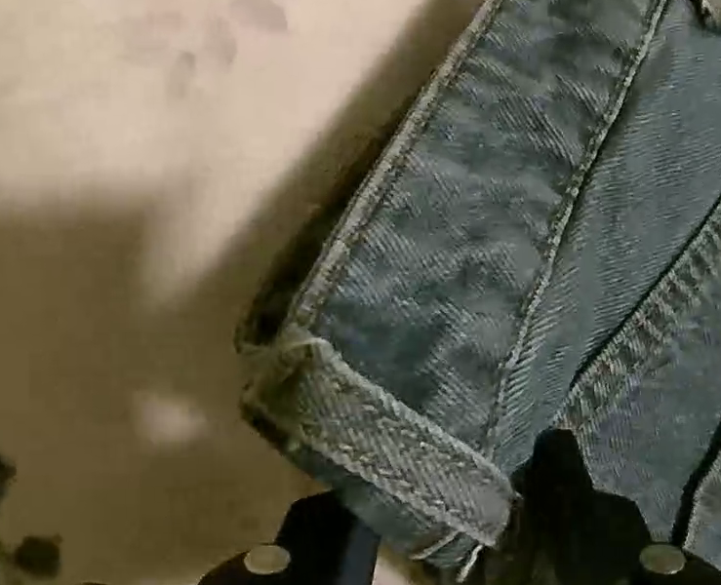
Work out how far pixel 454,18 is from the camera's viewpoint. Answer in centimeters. 14.9 cm
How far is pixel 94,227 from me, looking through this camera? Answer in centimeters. 13.9 cm
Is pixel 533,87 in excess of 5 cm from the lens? yes
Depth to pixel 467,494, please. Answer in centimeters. 10.0 cm
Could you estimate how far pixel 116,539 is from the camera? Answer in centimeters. 14.3 cm
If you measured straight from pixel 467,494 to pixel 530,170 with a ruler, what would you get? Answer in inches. 2.5 in
